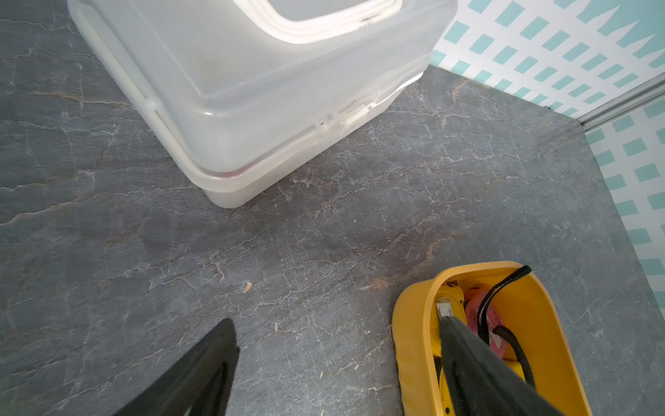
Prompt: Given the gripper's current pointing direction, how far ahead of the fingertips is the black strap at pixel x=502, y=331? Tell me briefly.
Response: Around 98 millimetres to go.

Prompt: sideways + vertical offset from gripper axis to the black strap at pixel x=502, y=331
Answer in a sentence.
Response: Shift 175 millimetres right and 136 millimetres down.

